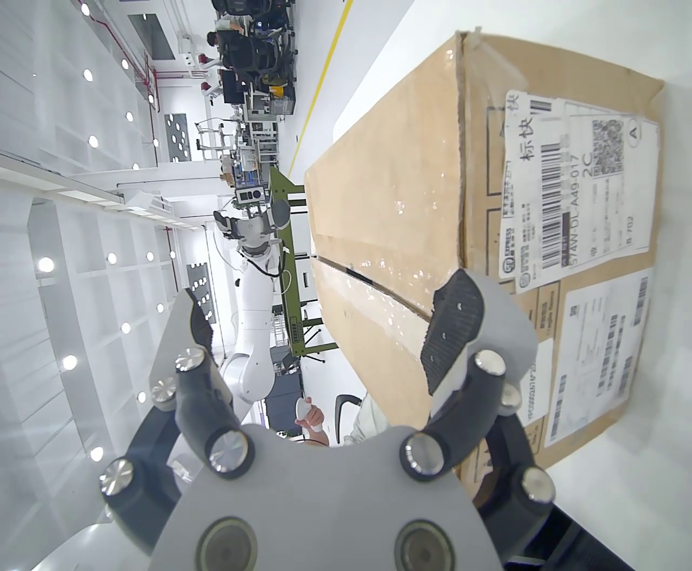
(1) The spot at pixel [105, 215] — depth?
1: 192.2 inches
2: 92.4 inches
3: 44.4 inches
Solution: 1
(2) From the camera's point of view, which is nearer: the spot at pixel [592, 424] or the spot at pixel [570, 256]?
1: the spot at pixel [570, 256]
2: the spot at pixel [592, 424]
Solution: 1
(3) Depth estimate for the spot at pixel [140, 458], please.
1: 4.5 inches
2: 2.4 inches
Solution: 2
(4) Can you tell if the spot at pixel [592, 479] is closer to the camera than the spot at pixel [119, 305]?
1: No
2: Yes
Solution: 2
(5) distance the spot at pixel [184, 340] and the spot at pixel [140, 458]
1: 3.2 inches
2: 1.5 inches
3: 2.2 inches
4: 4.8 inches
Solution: 2
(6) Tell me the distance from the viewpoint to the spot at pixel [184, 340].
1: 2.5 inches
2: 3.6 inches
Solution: 2
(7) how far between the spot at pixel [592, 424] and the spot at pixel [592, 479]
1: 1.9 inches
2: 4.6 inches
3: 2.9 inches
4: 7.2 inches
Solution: 2
